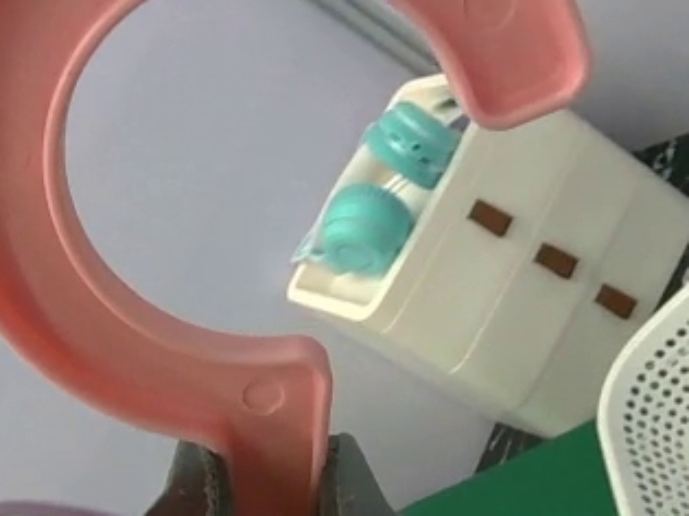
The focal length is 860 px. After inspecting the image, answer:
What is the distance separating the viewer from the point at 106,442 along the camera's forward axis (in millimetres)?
821

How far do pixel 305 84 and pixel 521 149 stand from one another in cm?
27.9

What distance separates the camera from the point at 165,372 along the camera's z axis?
4.25 inches

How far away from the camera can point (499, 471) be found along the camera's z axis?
2.724ft

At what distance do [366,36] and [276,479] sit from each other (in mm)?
922

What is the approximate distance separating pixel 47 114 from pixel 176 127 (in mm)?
822

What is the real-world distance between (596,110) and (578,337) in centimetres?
30.2

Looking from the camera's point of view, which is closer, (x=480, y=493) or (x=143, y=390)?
(x=143, y=390)

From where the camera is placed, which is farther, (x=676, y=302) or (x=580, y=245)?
(x=580, y=245)

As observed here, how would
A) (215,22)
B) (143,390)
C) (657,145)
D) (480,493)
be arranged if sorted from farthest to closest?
(657,145) > (215,22) > (480,493) > (143,390)

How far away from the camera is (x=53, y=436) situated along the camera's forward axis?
0.803 m

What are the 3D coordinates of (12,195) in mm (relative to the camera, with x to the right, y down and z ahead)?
(-38, -7, 97)

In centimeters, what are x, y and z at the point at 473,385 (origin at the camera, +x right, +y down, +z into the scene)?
(11.7, 11.7, 78.1)

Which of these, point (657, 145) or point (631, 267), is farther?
point (657, 145)

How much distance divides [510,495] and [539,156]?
12.36 inches

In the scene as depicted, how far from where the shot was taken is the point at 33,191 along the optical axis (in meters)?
0.097

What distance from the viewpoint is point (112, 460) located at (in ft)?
2.693

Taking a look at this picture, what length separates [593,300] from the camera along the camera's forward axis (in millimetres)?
813

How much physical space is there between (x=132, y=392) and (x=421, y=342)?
26.04 inches

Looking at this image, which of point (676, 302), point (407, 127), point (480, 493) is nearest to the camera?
point (676, 302)

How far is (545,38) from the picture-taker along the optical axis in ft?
0.321

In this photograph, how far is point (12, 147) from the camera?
0.313ft

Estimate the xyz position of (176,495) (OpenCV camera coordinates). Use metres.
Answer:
(-0.021, 0.030, 0.106)
